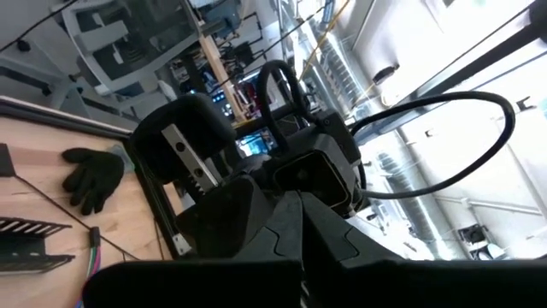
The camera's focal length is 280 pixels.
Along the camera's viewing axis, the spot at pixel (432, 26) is 2563 mm out.
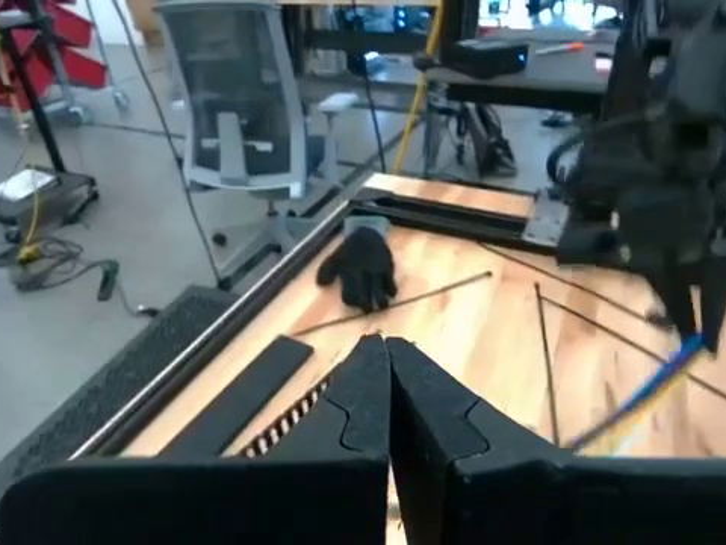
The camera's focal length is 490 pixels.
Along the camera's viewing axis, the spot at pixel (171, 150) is 3726 mm out.
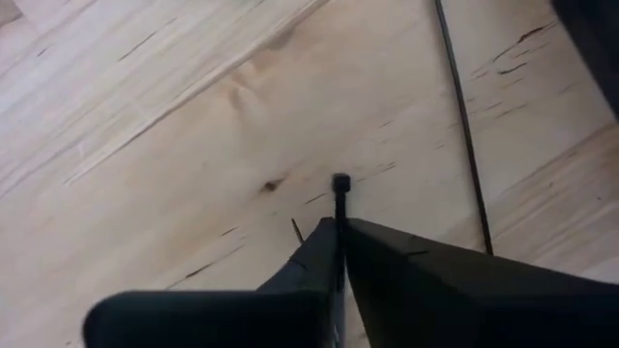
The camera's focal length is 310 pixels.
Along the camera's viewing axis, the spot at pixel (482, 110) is 105 mm out.
